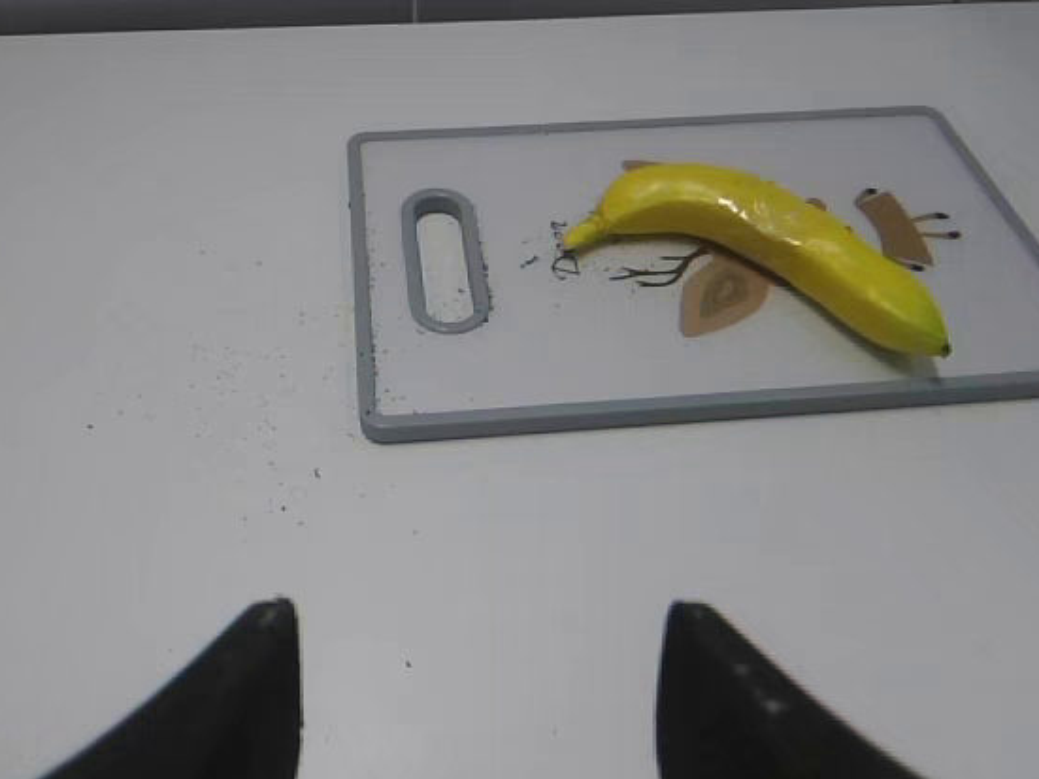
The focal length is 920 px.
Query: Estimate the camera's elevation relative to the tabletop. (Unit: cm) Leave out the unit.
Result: 33.2
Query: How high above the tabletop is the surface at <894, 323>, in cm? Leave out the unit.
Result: 2.9
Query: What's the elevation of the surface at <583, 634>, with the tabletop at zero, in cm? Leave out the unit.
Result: 0.0
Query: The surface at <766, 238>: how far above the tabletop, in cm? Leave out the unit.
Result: 2.9
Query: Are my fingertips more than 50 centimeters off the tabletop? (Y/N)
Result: N.
